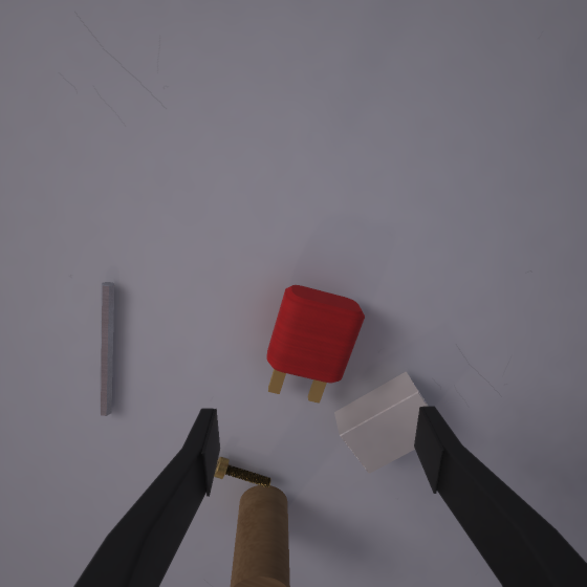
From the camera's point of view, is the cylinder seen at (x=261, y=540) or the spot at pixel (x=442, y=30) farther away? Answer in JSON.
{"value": "cylinder seen at (x=261, y=540)"}
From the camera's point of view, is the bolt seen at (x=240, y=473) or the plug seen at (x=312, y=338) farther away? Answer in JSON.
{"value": "bolt"}
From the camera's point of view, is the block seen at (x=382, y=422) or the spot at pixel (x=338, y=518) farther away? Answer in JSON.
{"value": "spot at pixel (x=338, y=518)"}
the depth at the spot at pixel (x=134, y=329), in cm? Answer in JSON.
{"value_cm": 19.8}
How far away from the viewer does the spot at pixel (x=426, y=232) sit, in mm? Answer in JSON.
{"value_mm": 187}
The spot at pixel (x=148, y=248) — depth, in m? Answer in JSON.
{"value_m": 0.184}
